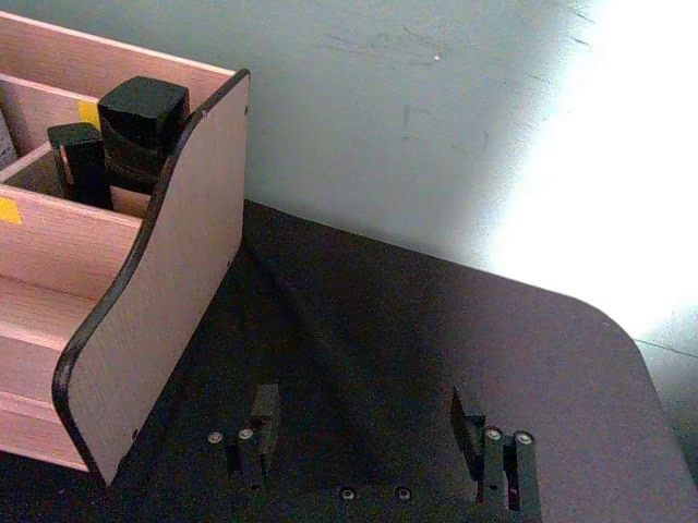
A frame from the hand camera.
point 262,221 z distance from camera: 360 mm
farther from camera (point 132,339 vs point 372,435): point 372,435
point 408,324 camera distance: 314 mm
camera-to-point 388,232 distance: 398 mm
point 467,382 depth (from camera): 289 mm
